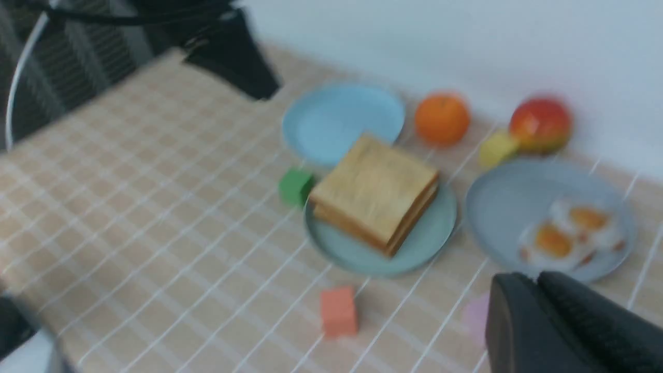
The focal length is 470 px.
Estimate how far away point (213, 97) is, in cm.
81.9
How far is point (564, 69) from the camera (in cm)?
61.2
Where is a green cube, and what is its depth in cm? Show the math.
Pixel: (298, 180)
Edges: (287, 203), (303, 170)
Apparent size = √((303 − 287)² + (203 − 170)²) = 37 px
True size ≈ 4.8 cm
Depth = focal length × true size / apparent size = 470 × 4.8 / 37 = 61.0 cm
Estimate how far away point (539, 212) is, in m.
0.573
